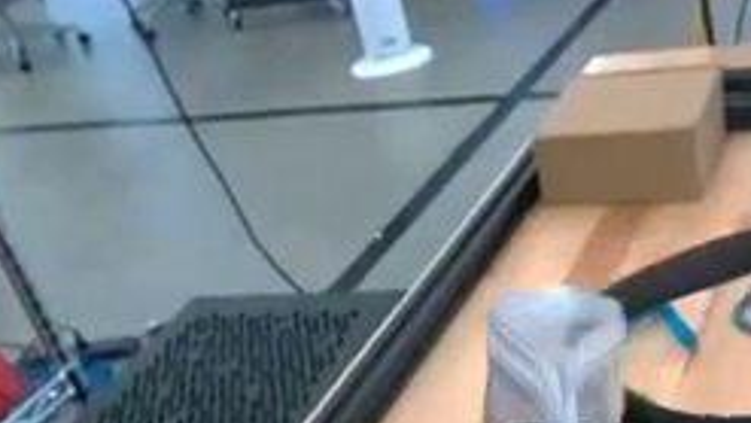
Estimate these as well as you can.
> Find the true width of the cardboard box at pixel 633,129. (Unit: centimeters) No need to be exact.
12
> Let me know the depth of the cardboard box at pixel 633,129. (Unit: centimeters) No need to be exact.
61
